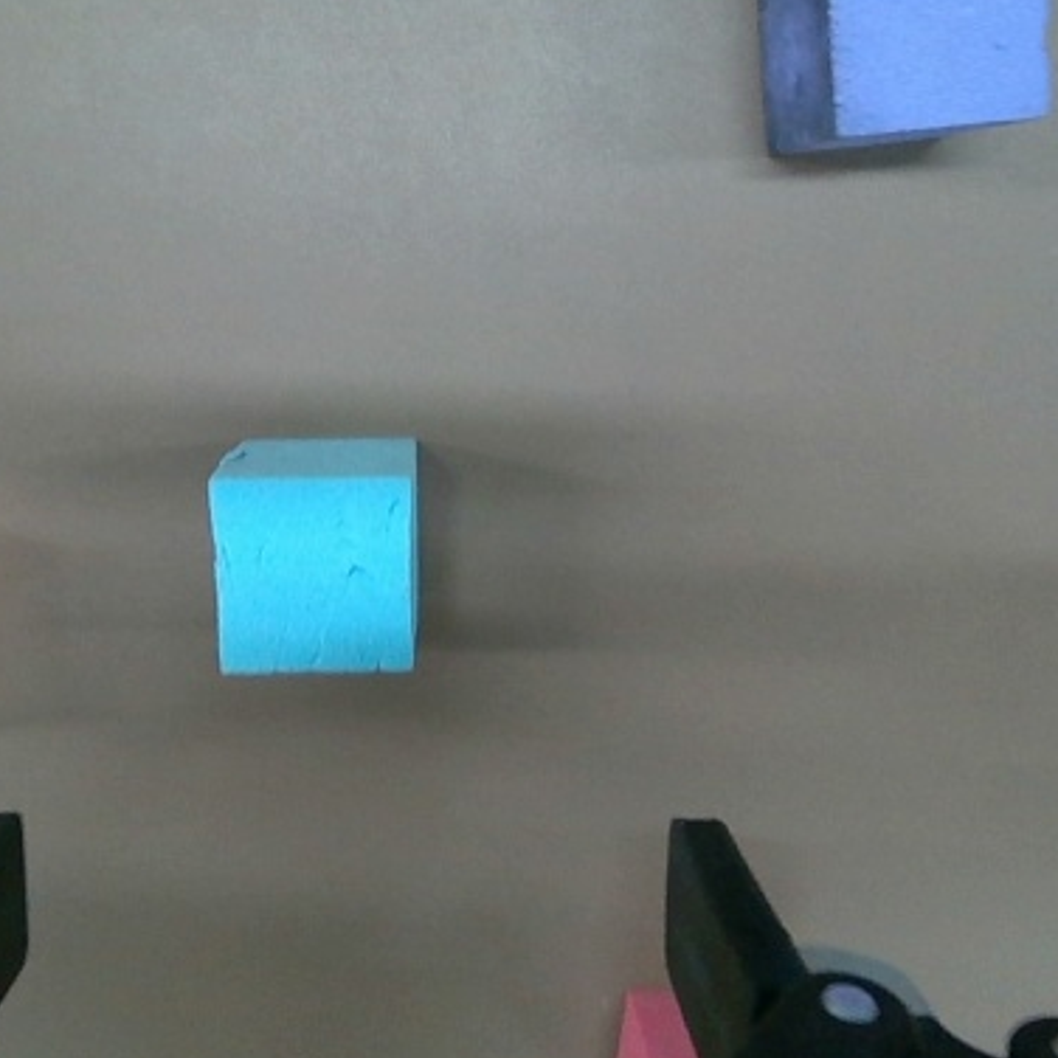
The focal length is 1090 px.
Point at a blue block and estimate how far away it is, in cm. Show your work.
Pixel: (907, 12)
Edge pixels: (762, 39), (1047, 6)
Size in pixels = √((1047 − 762)² + (39 − 6)²) = 287 px
True size ≈ 7.8 cm
Depth = focal length × true size / size in pixels = 1090 × 7.8 / 287 = 29.6 cm
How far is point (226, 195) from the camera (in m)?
0.36
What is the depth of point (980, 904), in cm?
40.4
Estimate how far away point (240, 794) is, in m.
0.40
